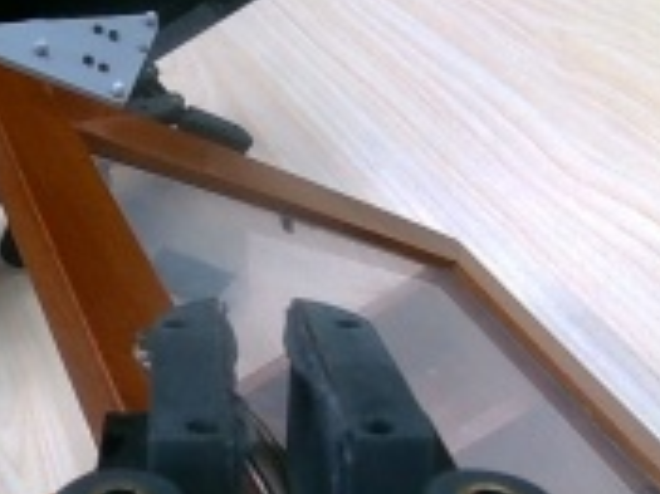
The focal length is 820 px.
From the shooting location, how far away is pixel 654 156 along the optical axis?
39.9 cm

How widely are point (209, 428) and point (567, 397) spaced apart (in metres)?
0.237

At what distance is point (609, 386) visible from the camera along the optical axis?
0.332 m

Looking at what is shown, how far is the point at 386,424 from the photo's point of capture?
0.276 feet

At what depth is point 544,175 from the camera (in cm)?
40.8

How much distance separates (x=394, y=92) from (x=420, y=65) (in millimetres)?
22

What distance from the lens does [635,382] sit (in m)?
0.331

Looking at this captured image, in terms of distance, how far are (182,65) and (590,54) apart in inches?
9.71

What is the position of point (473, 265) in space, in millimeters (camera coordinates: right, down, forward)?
(56, 8, 347)

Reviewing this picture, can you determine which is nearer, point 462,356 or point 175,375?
point 175,375

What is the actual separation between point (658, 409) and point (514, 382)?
0.064 m

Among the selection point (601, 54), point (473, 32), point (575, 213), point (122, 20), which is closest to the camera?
point (122, 20)

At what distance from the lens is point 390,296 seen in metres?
0.305

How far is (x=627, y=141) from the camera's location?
0.409 metres

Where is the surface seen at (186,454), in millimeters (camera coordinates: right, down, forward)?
(-14, 21, 79)

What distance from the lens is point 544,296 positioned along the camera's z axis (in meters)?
0.366

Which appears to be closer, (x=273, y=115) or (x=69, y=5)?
(x=273, y=115)

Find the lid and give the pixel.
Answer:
(273,247)
